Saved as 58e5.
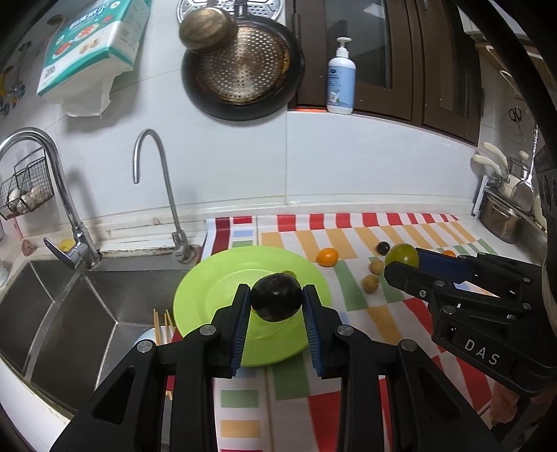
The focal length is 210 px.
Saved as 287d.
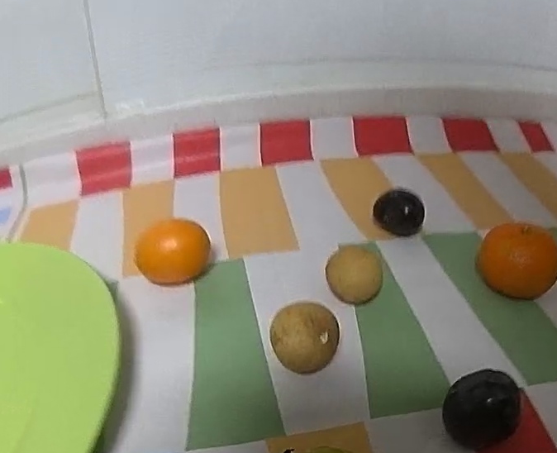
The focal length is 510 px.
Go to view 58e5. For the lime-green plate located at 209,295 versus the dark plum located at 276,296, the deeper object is the lime-green plate.
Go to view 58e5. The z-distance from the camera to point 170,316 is 0.428 m.
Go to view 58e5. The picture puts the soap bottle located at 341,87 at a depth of 0.352 m.
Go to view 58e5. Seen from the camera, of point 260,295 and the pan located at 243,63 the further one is the pan located at 243,63.
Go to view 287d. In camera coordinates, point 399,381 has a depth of 0.192 m.
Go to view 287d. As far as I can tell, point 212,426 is 0.179 m from the camera.
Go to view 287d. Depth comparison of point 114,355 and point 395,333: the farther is point 395,333.
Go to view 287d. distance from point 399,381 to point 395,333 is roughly 0.028 m
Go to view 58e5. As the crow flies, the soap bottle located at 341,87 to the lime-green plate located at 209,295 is 0.468 m.
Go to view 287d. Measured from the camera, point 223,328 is 0.225 m away.
